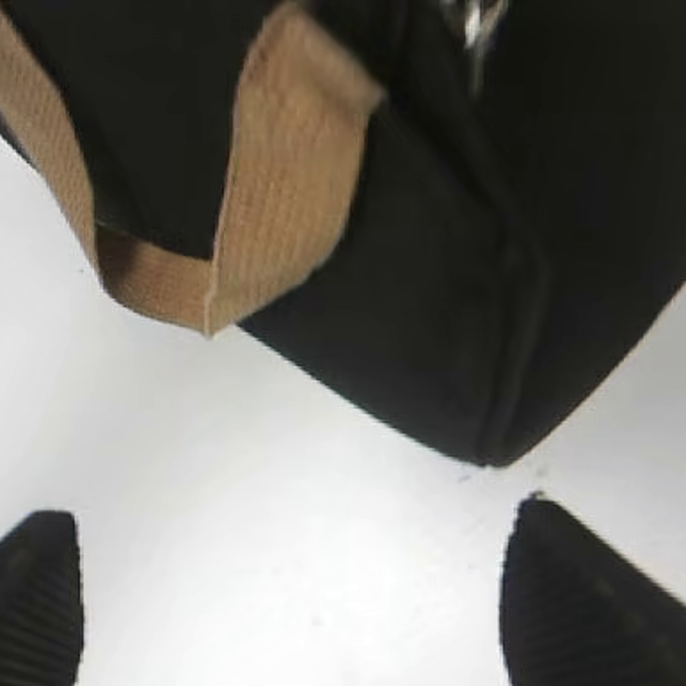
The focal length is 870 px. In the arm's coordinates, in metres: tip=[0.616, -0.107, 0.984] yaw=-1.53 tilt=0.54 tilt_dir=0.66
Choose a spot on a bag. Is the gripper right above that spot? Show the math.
Bag: pixel (566, 231)
Going straight down, the gripper lands at: (460, 472)
Error right in the picture ≈ 0.035 m
Error up in the picture ≈ 0.077 m
Picture right, in the arm's axes = (cos(yaw), sin(yaw)) = (cos(-1.53), sin(-1.53)) = (0.041, -0.999)
Picture up, in the arm's axes = (-sin(yaw), cos(yaw)) = (0.999, 0.041)
Move = error right · picture right + error up · picture up = 0.035 · (0.041, -0.999) + 0.077 · (0.999, 0.041) = (0.078, -0.032) m
New position = tip + move = (0.616, -0.107) + (0.078, -0.032) = (0.694, -0.139) m
Distance to move = √(0.078² + (-0.032)²) = 0.084 m
Lined up (within 0.02 m)? 0.084 ≥ 0.02, so no
